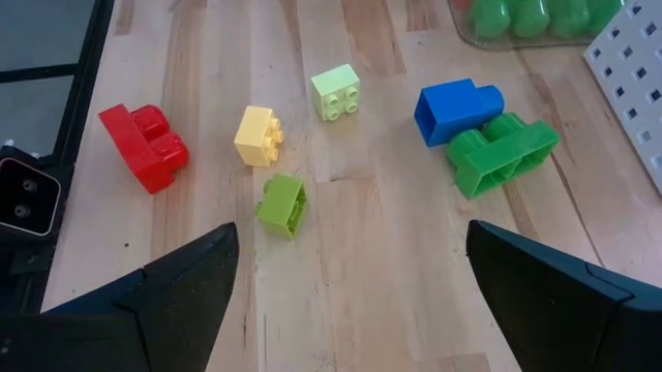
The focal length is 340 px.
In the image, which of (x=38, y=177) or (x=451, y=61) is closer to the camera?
(x=38, y=177)

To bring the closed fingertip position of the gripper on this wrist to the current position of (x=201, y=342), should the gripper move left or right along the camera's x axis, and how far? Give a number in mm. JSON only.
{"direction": "left", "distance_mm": 42}

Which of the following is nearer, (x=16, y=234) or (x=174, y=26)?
(x=16, y=234)

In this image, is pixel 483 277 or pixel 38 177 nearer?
pixel 483 277

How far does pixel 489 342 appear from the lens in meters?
0.198

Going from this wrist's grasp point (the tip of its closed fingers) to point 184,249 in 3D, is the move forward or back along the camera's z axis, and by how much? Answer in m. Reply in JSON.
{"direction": "back", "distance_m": 0.025}

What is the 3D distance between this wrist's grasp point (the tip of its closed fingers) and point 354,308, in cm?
11.6

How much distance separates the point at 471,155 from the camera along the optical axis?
8.51 inches

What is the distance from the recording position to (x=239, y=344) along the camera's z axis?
0.203 metres

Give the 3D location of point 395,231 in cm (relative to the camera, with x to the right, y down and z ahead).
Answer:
(4.5, 3.3, 22.9)

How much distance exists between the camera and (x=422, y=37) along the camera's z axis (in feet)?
0.999

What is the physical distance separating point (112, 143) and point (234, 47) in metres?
0.134

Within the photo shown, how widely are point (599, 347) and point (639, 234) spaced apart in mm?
223

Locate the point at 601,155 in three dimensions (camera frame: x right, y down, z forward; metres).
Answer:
(0.201, -0.021, 0.247)

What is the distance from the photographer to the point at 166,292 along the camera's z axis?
0.066m

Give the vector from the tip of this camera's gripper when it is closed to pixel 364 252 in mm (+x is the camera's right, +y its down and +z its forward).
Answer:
(12, 27, 115)

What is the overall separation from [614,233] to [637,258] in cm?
1.9

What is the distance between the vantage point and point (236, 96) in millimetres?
285

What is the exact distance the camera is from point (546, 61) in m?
0.287

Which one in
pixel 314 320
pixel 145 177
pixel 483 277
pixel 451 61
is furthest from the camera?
pixel 451 61

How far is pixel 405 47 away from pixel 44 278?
329 mm

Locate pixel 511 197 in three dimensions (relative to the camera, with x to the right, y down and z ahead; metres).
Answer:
(0.128, 0.010, 0.236)

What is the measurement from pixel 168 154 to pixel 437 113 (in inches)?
7.50

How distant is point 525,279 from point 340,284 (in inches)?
5.82

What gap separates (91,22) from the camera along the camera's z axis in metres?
0.332

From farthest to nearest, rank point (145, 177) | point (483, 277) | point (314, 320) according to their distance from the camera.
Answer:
point (145, 177), point (314, 320), point (483, 277)

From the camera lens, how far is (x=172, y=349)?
0.069m
